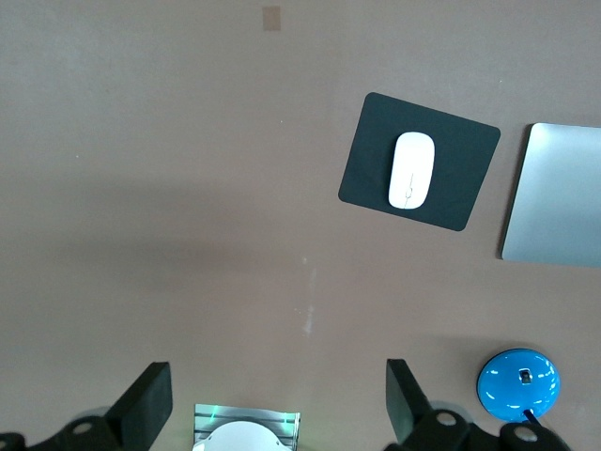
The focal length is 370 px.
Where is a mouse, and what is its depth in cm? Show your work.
Position in the image: (414, 149)
Edge pixels: (407, 208), (417, 133)
Size in the image = √((417 − 407)² + (208 − 133)²) = 76 px
Real size ≈ 11.0 cm
Depth = focal length × real size ÷ size in the image = 370 × 11.0 ÷ 76 = 53.6 cm
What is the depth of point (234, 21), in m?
0.492
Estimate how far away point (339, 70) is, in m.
0.509
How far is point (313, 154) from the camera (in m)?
0.541
